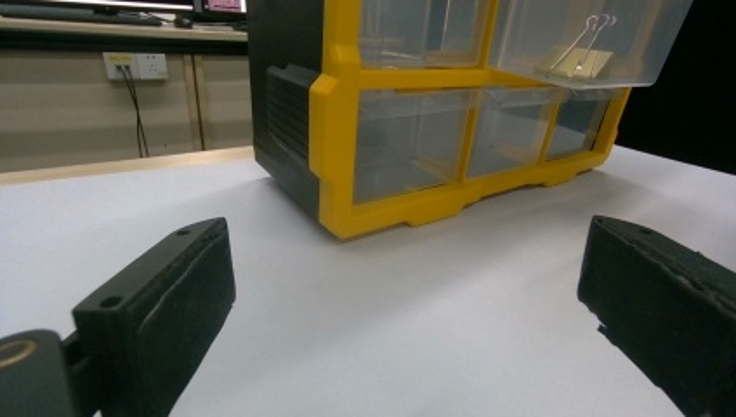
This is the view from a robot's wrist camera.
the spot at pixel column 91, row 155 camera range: 129.0 cm.
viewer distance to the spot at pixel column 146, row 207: 30.4 cm.
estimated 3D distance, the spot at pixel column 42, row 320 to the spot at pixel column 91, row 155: 137.3 cm.
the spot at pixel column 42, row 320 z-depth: 19.3 cm.
